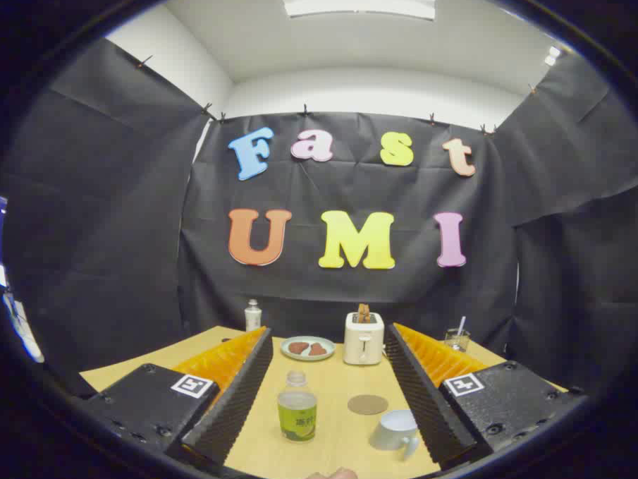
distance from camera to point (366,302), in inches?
I'd say 36.5 inches.
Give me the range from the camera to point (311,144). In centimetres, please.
Maybe 112.7 centimetres.
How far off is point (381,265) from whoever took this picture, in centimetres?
Somewhere near 96.1 centimetres.
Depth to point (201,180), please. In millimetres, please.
1033 millimetres from the camera.
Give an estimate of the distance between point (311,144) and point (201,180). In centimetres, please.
Just about 62.3 centimetres.
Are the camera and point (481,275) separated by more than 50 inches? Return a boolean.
false
